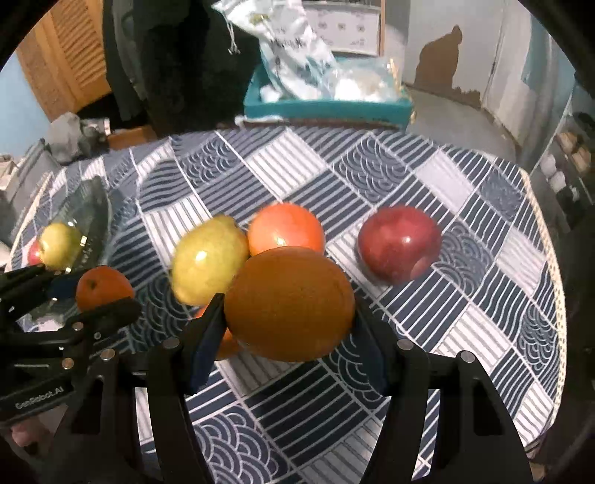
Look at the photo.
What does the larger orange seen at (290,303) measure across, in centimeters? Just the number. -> 5.7
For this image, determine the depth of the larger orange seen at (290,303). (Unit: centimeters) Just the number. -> 9.0
